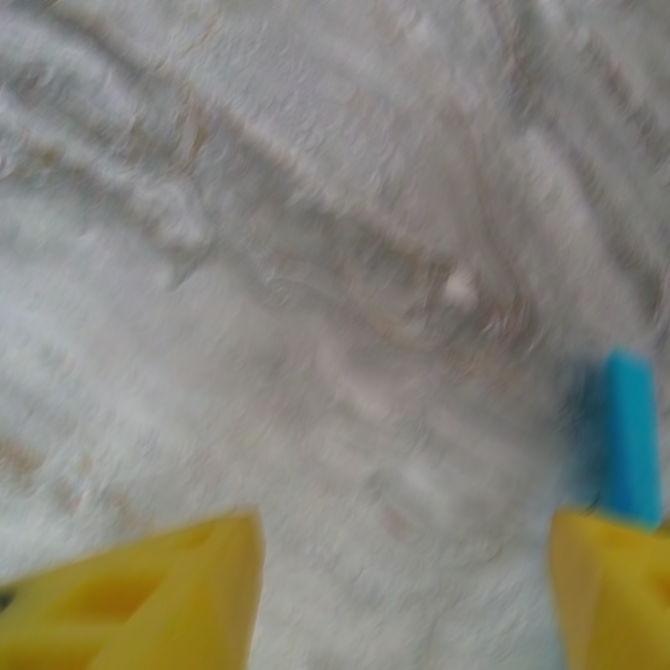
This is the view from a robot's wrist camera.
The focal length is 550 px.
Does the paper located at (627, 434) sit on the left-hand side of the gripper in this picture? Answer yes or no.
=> no
